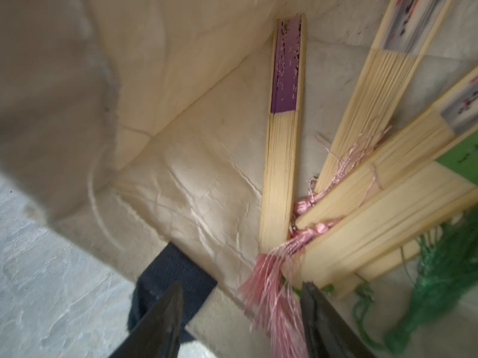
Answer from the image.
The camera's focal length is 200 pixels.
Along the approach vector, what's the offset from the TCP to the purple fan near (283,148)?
9.3 centimeters.

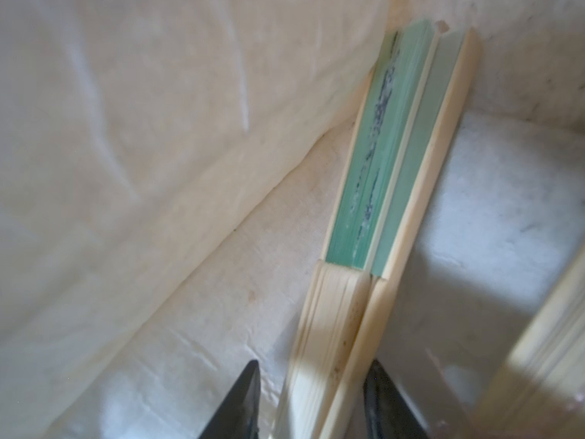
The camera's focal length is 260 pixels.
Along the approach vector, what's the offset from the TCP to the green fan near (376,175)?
2.7 centimeters.

